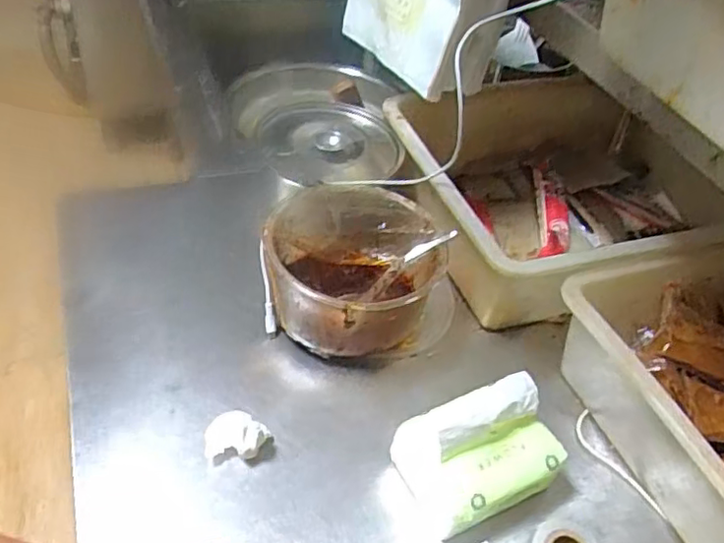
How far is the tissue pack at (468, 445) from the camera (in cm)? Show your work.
Endpoints: (393, 463), (538, 390)
Physical size ≈ 13.4 cm
Size in pixels = sqrt((538 - 393)^2 + (463 - 390)^2) = 162 px
Focal length ≈ 630 px
Distance from the camera = focal length * physical size / size in pixels = 630 * 13.4 / 162 = 52.1 cm
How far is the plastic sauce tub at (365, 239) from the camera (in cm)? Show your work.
Endpoints: (261, 267), (447, 267)
Physical size ≈ 19.1 cm
Size in pixels = 447 - 261 = 186 px
Distance from the camera = focal length * physical size / size in pixels = 630 * 19.1 / 186 = 64.7 cm
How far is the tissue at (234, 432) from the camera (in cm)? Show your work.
Endpoints: (204, 435), (272, 436)
Physical size ≈ 5.9 cm
Size in pixels = sqrt((272 - 204)^2 + (436 - 435)^2) = 68 px
Distance from the camera = focal length * physical size / size in pixels = 630 * 5.9 / 68 = 54.7 cm
